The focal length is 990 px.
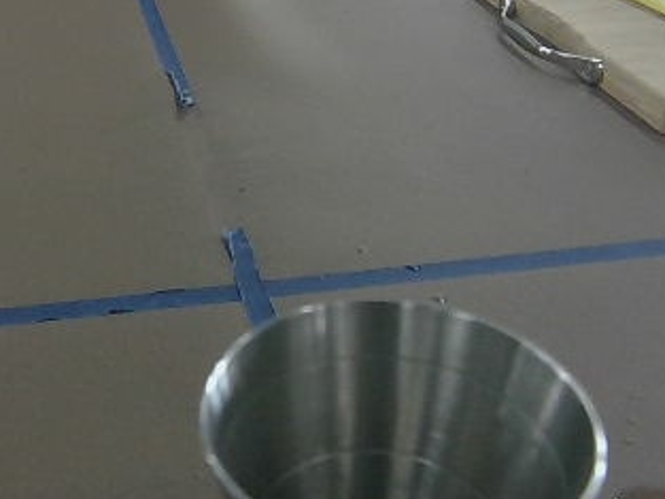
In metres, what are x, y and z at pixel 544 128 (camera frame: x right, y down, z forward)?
(0.098, -0.056, 0.466)

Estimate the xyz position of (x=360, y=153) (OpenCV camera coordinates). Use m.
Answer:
(0.012, -0.042, 0.435)

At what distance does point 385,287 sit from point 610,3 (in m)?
0.312

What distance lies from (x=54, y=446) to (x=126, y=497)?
0.093 ft

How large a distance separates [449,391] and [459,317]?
0.013m

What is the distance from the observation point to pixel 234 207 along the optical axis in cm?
38.9

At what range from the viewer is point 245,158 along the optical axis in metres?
0.425

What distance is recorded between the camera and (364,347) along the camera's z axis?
15.2cm

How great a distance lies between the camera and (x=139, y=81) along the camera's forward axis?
489 millimetres

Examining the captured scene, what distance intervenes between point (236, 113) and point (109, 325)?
0.562ft

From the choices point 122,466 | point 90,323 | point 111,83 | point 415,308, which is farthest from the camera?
point 111,83

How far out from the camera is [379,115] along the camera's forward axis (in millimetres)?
468

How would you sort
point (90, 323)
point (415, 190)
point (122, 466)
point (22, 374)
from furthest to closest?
point (415, 190)
point (90, 323)
point (22, 374)
point (122, 466)

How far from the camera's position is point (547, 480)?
14.2 centimetres

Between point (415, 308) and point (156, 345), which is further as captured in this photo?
point (156, 345)

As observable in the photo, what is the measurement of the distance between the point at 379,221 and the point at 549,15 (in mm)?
234

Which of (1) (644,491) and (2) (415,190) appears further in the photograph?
(2) (415,190)

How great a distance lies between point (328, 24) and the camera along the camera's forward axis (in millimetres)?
576

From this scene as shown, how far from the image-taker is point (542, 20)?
1.847 ft

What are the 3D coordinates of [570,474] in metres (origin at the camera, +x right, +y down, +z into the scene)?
(0.031, 0.030, 0.138)

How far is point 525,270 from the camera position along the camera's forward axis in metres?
0.363

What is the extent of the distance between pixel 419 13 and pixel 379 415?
0.475 m

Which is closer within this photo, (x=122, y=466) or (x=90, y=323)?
(x=122, y=466)
